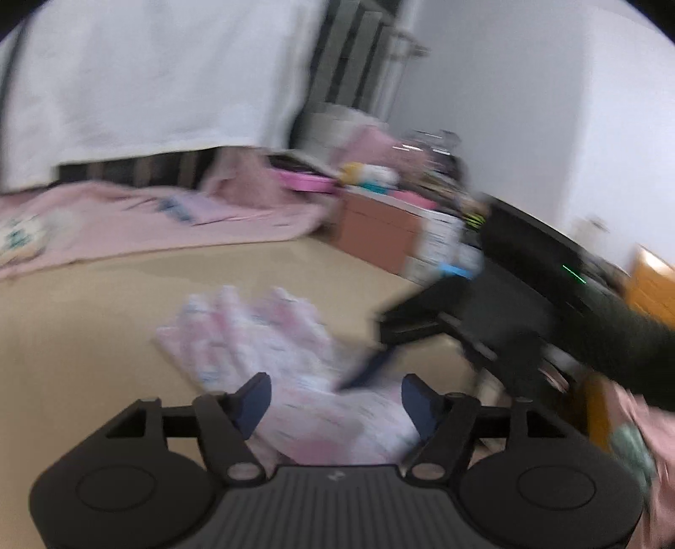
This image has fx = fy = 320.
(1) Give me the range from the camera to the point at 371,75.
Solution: 98.4 centimeters
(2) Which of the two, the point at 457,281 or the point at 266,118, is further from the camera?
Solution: the point at 266,118
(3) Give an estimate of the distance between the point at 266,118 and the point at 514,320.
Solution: 80.0 centimeters
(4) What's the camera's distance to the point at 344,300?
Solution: 45.1 centimeters
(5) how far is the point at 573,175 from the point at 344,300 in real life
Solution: 102.5 centimeters
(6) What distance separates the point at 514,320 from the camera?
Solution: 19.7 centimeters
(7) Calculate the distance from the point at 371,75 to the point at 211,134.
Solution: 75.9 centimeters
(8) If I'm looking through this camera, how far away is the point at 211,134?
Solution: 61.3 centimeters
